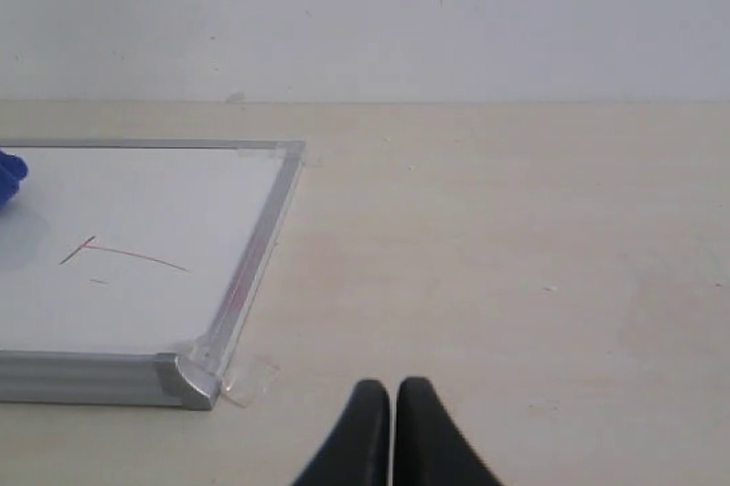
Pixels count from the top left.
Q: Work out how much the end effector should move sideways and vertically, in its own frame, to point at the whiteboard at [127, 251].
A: Move 176 mm left and 82 mm down.
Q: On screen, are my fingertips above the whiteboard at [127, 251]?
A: No.
